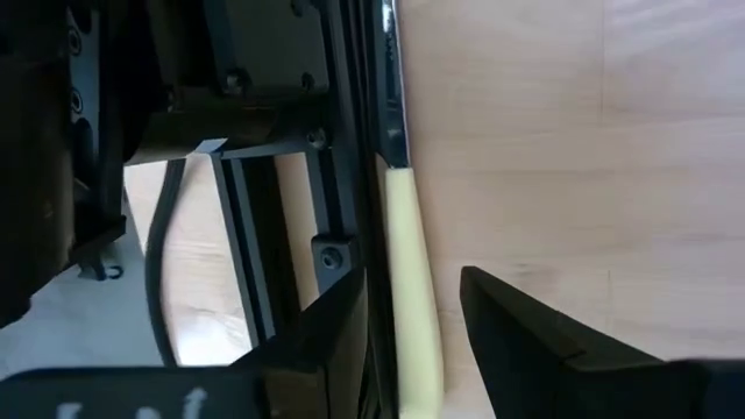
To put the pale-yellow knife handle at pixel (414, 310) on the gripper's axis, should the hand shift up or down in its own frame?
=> down
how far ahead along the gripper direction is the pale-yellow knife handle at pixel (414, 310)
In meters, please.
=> 0.036 meters
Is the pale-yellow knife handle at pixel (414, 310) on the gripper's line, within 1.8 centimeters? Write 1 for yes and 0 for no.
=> 0
